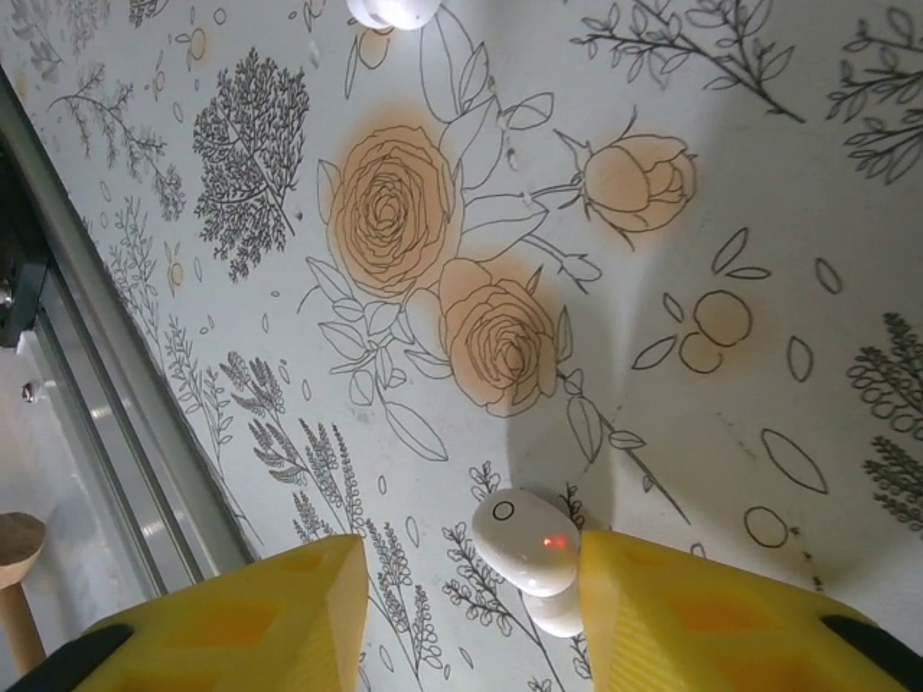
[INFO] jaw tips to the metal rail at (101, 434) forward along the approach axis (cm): 13.3
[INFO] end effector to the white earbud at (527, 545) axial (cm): 0.6
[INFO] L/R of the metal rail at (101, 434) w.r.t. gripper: left
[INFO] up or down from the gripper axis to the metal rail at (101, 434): down
